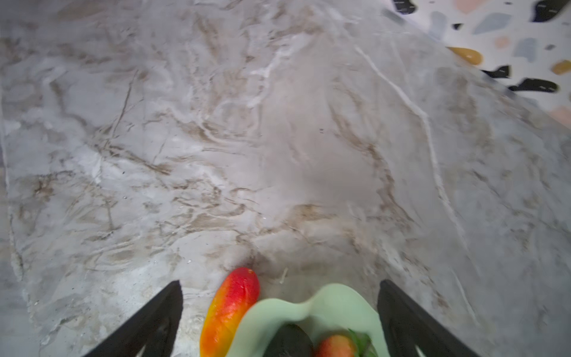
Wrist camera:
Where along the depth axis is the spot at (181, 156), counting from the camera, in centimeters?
24.8

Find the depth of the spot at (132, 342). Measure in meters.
0.063

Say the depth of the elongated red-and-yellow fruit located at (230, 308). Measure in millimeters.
191

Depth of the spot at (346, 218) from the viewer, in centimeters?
25.7

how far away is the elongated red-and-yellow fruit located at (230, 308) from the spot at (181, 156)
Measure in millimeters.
170

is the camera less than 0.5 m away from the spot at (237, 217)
Yes.

